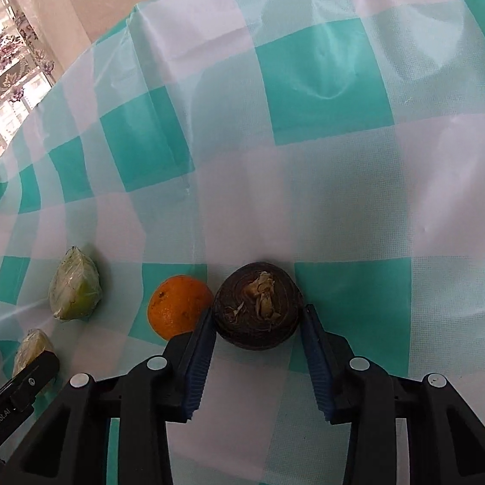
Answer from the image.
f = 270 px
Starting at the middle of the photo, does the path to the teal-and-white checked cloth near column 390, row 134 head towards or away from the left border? away from
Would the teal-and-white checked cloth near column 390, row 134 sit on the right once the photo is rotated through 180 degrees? no
